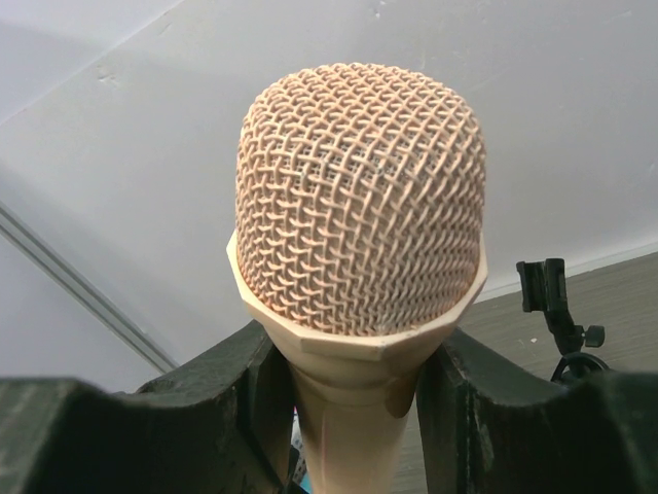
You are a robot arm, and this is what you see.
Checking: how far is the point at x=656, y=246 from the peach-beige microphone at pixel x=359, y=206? The distance from the point at x=656, y=246 to the peach-beige microphone at pixel x=359, y=206 is 723 millimetres.
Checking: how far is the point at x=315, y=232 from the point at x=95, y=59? The distance from the point at x=315, y=232 to the point at x=95, y=59 is 704 millimetres.
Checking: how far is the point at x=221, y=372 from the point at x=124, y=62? The distance from the point at x=221, y=372 to the point at x=124, y=62 is 667 millimetres.
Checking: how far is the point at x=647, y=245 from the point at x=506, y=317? The distance from the point at x=647, y=245 to the point at x=506, y=317 is 234 millimetres.
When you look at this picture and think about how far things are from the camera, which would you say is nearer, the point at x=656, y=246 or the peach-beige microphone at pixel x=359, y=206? Of the peach-beige microphone at pixel x=359, y=206 and the point at x=656, y=246, the one nearer the lens is the peach-beige microphone at pixel x=359, y=206.
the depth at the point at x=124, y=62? The distance from the camera to the point at x=124, y=62 is 634 millimetres.
